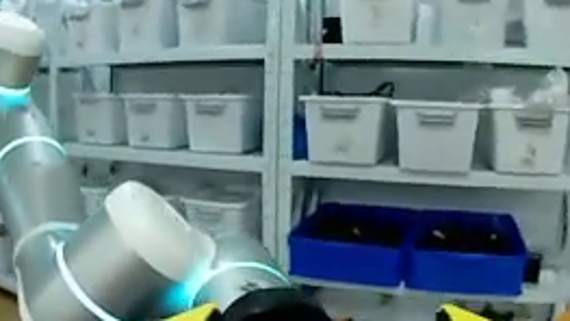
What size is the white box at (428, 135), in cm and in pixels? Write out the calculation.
Actual span ≈ 24.6 cm
Edge pixels: (399, 135), (475, 135)
Span in pixels = 475 - 399 = 76 px
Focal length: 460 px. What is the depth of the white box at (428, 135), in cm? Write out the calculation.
Distance from the camera = focal length · actual span / span in pixels = 460 · 24.6 / 76 = 148.9 cm
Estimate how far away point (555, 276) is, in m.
1.542
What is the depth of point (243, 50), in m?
1.636
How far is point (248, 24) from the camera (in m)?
1.807
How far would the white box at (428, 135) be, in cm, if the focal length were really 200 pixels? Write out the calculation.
Distance from the camera = focal length · actual span / span in pixels = 200 · 24.6 / 76 = 64.7 cm
